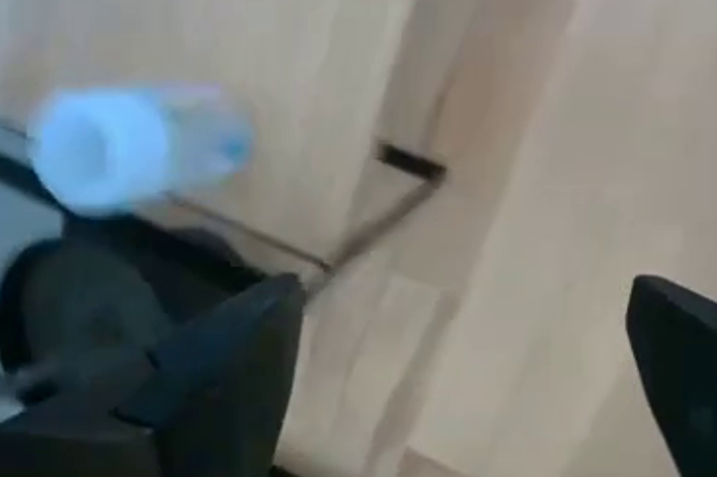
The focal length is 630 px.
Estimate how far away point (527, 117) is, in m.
0.333
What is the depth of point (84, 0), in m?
0.223
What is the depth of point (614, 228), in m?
0.332
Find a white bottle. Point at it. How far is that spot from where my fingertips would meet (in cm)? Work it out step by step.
Where the fingertips would meet: pixel (465, 313), depth ≈ 11.0 cm
White bottle: pixel (131, 145), depth ≈ 16.7 cm
Forward = object depth − fingertip depth = 16.7 − 11.0 = 5.7 cm
Right of the fingertips ≈ -8.3 cm
Down from the fingertips ≈ -3.4 cm
Distance = √(forward² + right² + down²) = √(5.7² + (-8.3)² + (-3.4)²) = 10.6 cm
